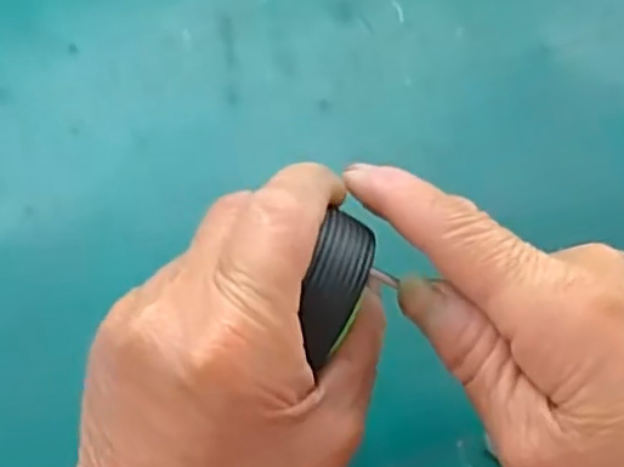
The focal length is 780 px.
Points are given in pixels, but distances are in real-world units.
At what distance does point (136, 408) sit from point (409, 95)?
21.3 cm

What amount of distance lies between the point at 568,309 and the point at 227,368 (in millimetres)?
77

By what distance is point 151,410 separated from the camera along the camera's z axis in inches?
7.16

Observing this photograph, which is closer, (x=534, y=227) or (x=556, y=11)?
(x=534, y=227)

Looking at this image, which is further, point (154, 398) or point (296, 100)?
point (296, 100)

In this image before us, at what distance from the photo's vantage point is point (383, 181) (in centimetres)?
20.9

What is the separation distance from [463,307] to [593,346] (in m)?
0.036

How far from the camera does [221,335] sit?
0.175 m

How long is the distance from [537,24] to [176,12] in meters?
0.171

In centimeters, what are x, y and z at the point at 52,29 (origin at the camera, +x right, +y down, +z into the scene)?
(-12.1, -9.6, 37.1)

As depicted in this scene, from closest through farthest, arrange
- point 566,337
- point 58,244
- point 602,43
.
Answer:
1. point 566,337
2. point 58,244
3. point 602,43

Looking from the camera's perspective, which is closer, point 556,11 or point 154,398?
point 154,398

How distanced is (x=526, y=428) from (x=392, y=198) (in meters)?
0.066

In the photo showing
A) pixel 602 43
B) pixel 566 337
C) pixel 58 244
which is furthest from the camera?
pixel 602 43

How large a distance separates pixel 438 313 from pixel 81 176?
7.47 inches

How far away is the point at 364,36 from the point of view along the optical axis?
0.364m

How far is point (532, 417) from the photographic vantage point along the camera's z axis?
0.600 ft

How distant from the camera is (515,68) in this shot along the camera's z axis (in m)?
0.353

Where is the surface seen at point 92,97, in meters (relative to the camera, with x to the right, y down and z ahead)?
(-0.097, -0.061, 0.352)

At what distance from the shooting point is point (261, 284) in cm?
18.0

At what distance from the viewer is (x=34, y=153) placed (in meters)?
0.339

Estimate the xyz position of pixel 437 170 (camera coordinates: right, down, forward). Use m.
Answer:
(0.055, -0.027, 0.337)

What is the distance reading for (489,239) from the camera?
18.9 cm
